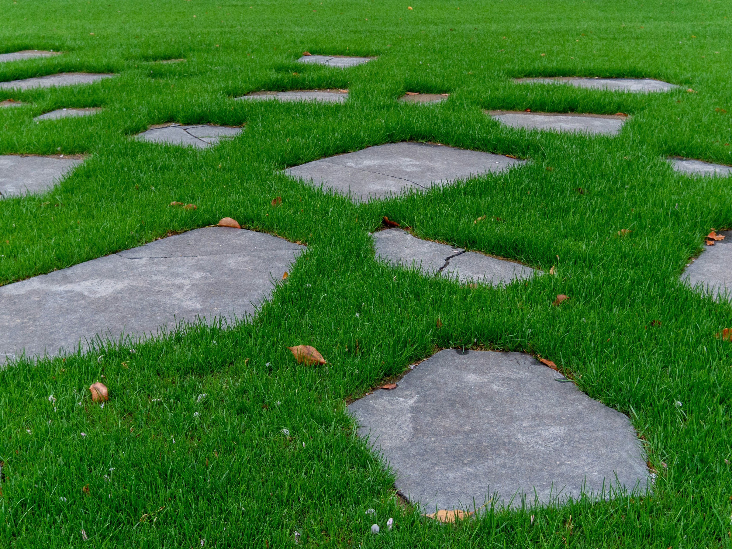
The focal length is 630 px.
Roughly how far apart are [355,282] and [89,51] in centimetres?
636

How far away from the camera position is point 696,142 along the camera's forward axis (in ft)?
13.0

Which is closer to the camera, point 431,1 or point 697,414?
point 697,414

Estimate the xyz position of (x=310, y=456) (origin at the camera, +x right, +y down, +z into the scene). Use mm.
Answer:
(-137, 450, 1561)

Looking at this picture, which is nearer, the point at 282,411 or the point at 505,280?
the point at 282,411

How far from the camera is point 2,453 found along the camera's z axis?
152cm

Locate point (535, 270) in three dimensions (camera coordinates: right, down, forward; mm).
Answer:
(660, -15, 2488)

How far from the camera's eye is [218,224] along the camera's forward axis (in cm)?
297

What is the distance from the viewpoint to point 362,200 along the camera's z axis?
321 cm

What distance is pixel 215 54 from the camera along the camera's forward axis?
705 centimetres

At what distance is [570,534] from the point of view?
135 cm

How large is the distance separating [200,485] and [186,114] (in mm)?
3768

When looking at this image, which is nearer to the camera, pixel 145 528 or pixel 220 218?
pixel 145 528

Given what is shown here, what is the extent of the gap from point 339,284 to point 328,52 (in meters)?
5.63

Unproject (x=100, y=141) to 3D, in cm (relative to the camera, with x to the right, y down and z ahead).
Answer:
(-171, -86, 403)

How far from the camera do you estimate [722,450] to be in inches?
61.2

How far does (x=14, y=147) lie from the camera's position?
158 inches

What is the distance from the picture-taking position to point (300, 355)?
1937 mm

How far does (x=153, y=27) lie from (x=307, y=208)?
8343 mm

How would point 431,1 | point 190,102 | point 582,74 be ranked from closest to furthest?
point 190,102
point 582,74
point 431,1

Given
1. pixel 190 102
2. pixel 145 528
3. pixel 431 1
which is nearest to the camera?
pixel 145 528

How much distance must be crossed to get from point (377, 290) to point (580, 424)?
2.88 feet

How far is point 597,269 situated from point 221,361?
4.72ft
